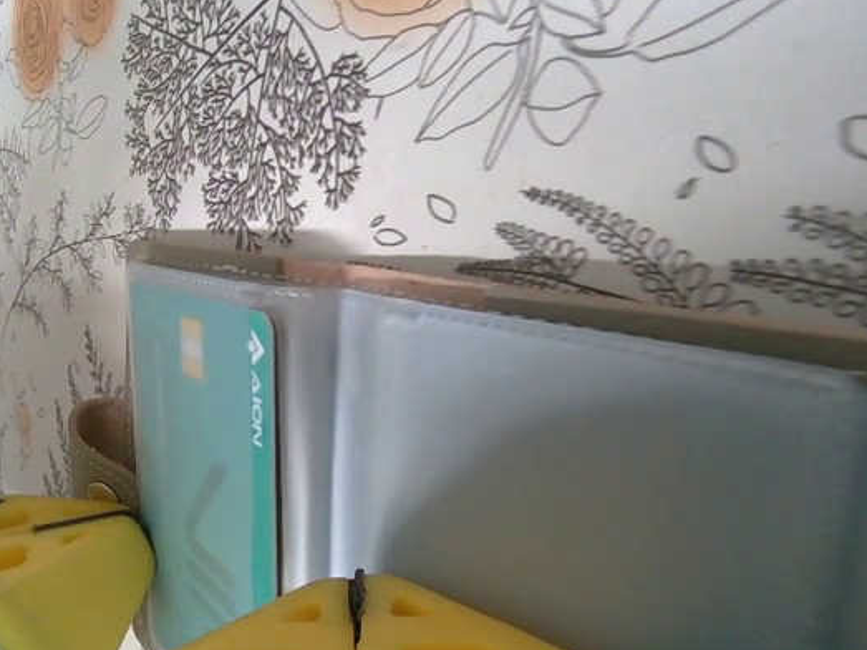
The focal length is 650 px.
### Range to the teal credit card? Roughly is fine.
118 mm.

### Checking alignment with the teal credit card: does the arm go left or right?
Left.

